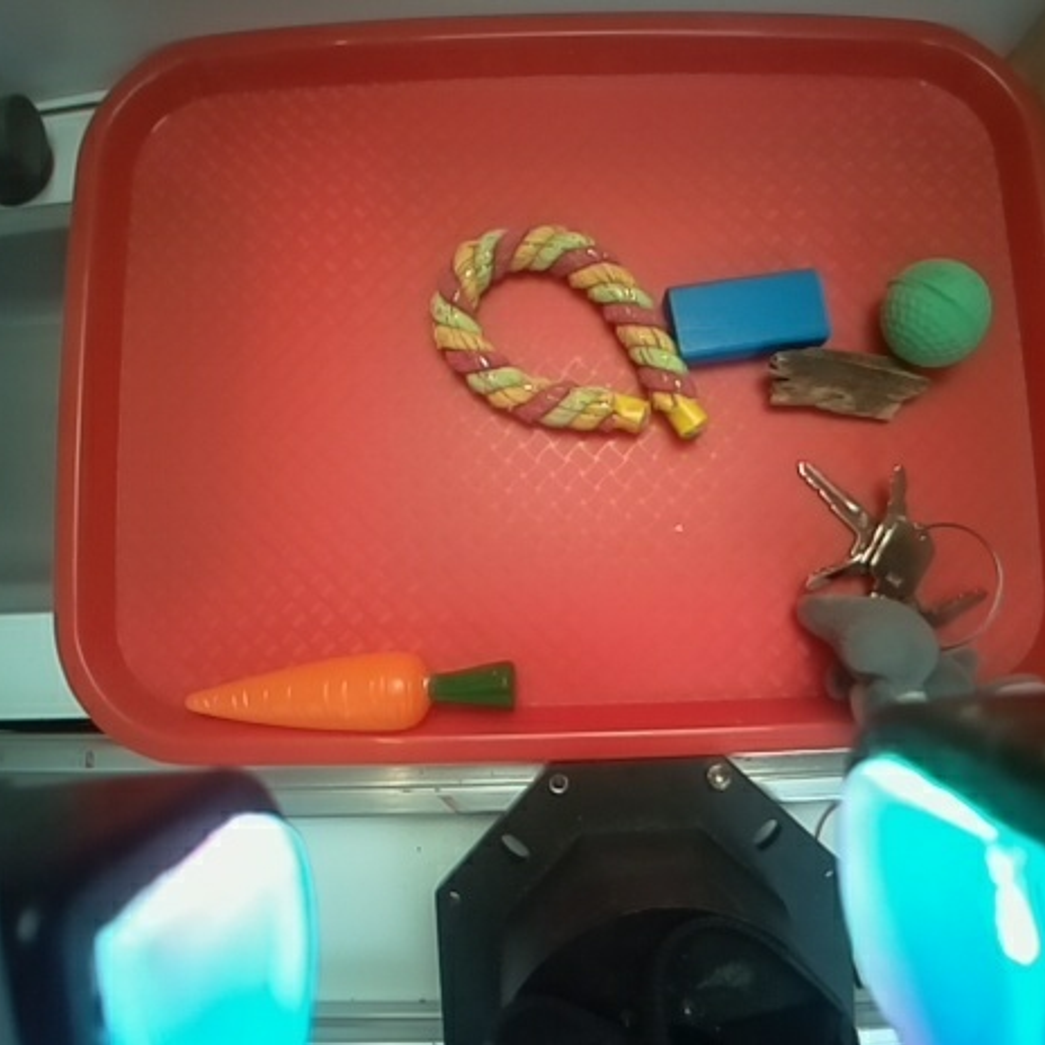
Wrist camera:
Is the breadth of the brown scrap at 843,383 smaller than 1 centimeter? no
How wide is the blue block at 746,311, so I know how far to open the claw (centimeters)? 3 centimeters
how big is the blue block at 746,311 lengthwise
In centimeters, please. Maybe 6 centimeters.
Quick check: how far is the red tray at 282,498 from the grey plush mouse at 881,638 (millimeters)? I'd say 228 millimeters.
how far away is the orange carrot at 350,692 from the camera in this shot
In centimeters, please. Estimated at 26 centimeters.
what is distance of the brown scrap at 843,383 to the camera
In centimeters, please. It's 29 centimeters away.
